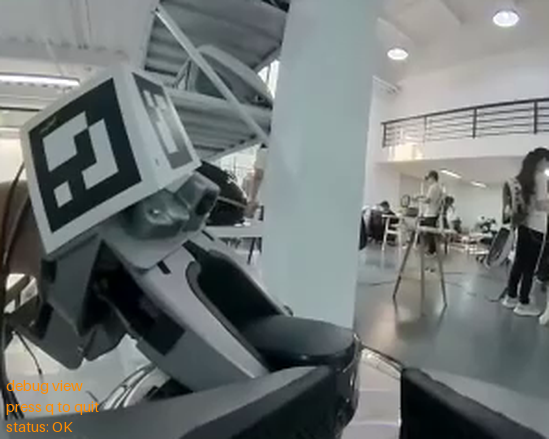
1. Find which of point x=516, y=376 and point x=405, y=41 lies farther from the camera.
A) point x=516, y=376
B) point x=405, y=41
B
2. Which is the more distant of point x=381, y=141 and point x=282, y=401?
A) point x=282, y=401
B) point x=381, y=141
B
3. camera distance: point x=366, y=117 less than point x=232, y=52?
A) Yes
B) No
A
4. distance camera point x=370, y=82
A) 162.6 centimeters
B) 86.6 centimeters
B
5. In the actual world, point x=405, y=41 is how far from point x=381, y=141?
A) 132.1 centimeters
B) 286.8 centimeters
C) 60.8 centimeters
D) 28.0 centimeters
B
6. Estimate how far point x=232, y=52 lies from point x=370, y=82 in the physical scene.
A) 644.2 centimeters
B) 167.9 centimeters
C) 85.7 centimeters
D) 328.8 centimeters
C
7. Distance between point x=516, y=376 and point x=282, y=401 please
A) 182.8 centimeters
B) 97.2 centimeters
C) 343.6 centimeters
A
